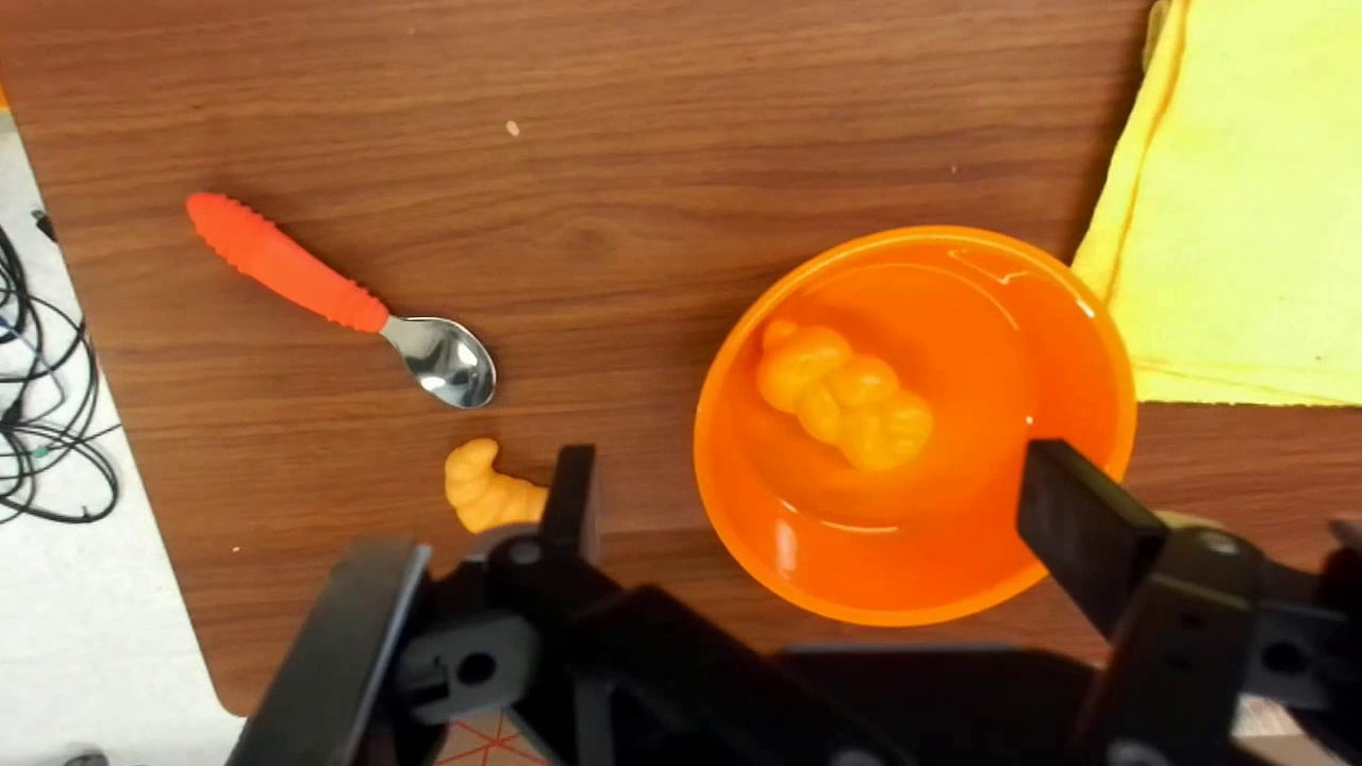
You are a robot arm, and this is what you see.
Quick check: width of the bread located at (846,400)? (in cm)
Roughly 4.1 cm.

Where along the depth axis is the bowl located at (989,394), counting from the camera? (in cm)
Roughly 32.8 cm.

Give me the depth of the towel located at (1256,214). (in cm)
Roughly 29.7 cm.

How far does the bread located at (846,400) lie from the point of view of this shot? (in cm)
Roughly 31.3 cm.

Guess the length of the bread located at (846,400). (in cm)
Roughly 8.0 cm.

Distance between the towel located at (1256,214) and the bread located at (846,400) please
(in cm)
Roughly 16.9 cm.

